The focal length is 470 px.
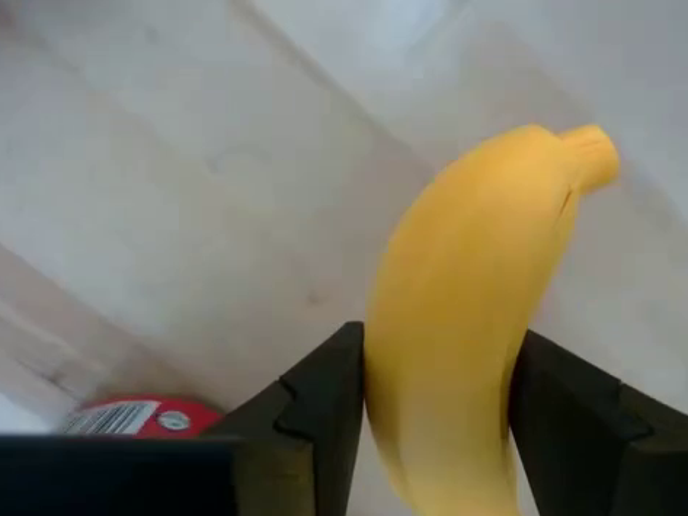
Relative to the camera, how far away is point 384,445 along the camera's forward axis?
9.2 cm

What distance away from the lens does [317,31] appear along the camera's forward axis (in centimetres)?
12.7

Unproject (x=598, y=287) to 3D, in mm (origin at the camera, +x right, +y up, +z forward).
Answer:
(79, -9, 139)

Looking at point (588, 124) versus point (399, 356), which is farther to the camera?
point (588, 124)

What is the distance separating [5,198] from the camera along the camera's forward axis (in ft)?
0.456

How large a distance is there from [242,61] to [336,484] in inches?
4.21

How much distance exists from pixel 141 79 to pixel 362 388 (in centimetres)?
10.1

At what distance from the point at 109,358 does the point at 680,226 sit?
0.177 metres

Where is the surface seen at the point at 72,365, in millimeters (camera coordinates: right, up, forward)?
(-81, -32, 149)

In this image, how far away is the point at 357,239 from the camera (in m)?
0.138

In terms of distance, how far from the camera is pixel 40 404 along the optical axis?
151mm

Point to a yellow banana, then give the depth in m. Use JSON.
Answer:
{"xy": [461, 303], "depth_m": 0.080}

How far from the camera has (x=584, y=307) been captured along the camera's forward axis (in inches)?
5.52

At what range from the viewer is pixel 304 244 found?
0.139m

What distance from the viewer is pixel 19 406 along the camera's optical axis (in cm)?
15.2

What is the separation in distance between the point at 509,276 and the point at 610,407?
0.025 metres

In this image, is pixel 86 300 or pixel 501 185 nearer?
pixel 501 185

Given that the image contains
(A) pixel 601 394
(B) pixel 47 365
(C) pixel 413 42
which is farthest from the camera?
(B) pixel 47 365
